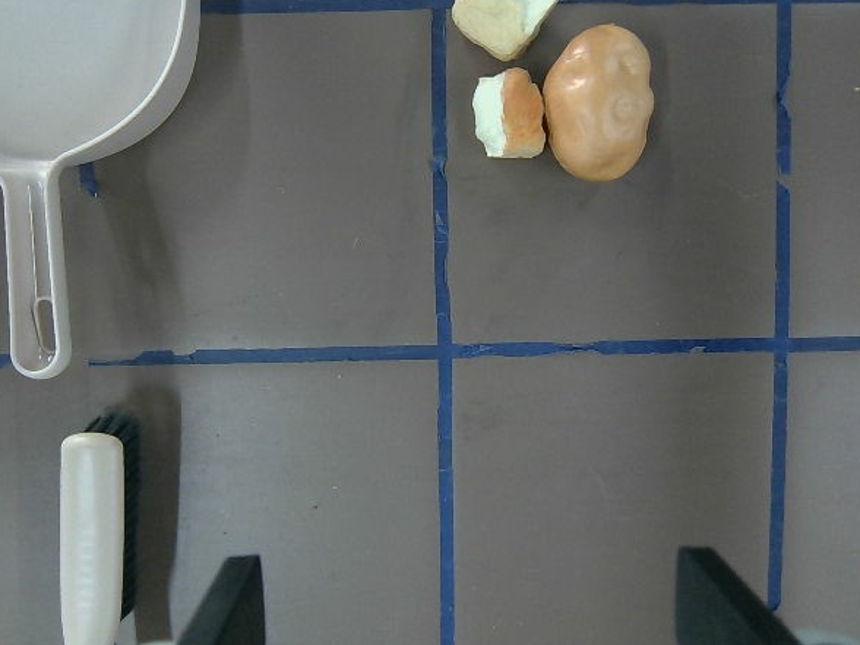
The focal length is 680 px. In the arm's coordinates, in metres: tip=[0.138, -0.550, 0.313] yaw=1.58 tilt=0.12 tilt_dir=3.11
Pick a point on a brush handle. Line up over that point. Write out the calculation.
Brush handle: pixel (91, 457)
Where the gripper would land: (430, 407)
Error right in the image ≈ -0.214 m
Error up in the image ≈ -0.021 m
Image right, in the arm's axes = (cos(yaw), sin(yaw)) = (cos(1.58), sin(1.58)) = (-0.009, 1.000)
Image up, in the arm's axes = (-sin(yaw), cos(yaw)) = (-1.000, -0.009)
Move = error right × image right + error up × image up = -0.214 × (-0.009, 1.000) + (-0.021) × (-1.000, -0.009) = (0.023, -0.214) m
New position = tip + move = (0.138, -0.550) + (0.023, -0.214) = (0.161, -0.764) m
Distance to move = √(0.023² + (-0.214)²) = 0.215 m
Lined up before moving (within 0.02 m)? 0.215 ≥ 0.02, so no
